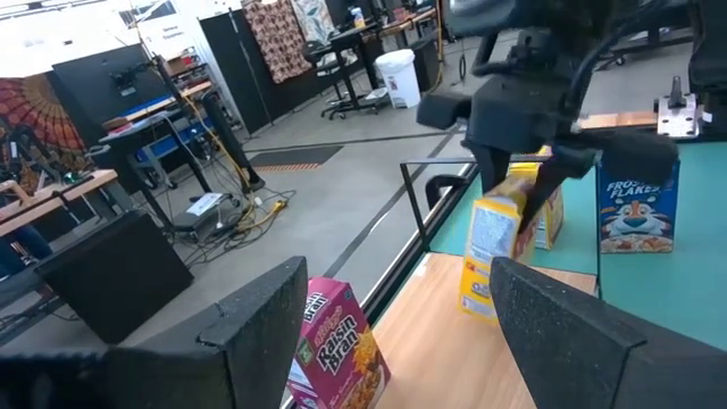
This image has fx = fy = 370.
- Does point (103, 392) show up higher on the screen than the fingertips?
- No.
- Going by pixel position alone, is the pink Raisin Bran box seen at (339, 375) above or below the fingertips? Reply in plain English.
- In the picture, the pink Raisin Bran box seen at (339, 375) is below the fingertips.
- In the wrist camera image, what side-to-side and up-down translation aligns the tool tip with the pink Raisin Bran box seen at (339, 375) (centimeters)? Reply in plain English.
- To aim the arm at the pink Raisin Bran box, jog it 3.2 cm to the left and 16.3 cm down.
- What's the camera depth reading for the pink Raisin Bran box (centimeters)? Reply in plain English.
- The pink Raisin Bran box is at a depth of 28.4 cm.
